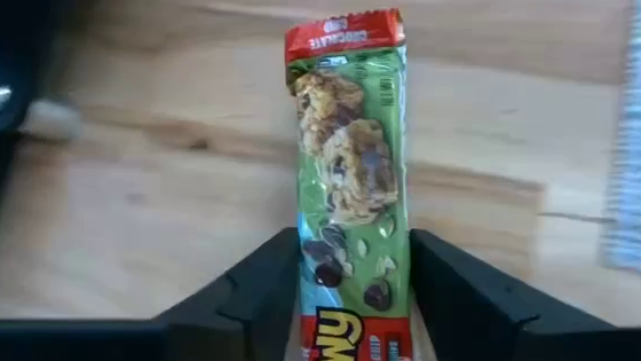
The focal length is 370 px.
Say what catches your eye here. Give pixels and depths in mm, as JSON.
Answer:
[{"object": "red-and-green granola bar", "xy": [348, 146], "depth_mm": 89}]

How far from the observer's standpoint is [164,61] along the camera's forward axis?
0.392ft

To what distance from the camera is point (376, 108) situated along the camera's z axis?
89 mm

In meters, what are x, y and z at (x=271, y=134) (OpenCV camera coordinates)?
(-0.014, -0.013, 0.110)

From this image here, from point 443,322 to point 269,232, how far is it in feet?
0.170

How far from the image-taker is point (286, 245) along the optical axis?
9.1cm

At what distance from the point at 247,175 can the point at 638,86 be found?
106mm

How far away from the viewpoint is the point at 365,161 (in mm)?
88

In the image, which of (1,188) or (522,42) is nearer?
(522,42)

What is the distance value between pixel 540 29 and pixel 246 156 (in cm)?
8.9

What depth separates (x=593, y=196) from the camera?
91 mm

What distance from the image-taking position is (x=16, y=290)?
0.397ft

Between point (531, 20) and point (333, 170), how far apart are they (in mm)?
69

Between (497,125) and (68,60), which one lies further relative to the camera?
(68,60)

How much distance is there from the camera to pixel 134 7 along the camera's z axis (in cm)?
12.4

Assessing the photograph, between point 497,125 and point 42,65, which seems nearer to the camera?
point 497,125

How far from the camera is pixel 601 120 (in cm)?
9.3

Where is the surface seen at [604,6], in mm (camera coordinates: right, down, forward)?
(75, -46, 96)
